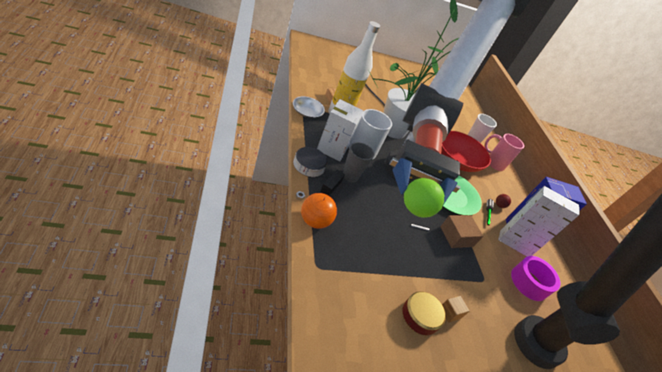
Input: The mug near (504,150) vs the box near (461,231), which is nearer the lens?
Output: The box
Input: how far away is the point at (380,29) from the camera in this shot
Output: 1.61 m
Input: how far away is the bowl near (465,151) from the camera in this shot
Output: 1.34 m
Input: Determine the distance from the point at (273,251) to the bowl near (465,151).
Output: 1.01 m
Input: Camera distance of the cup near (482,127)?
Output: 1.30 m
Input: Looking at this photo, is the point at (454,201) or the point at (524,275) farther from where the picture was taken?
Output: The point at (454,201)
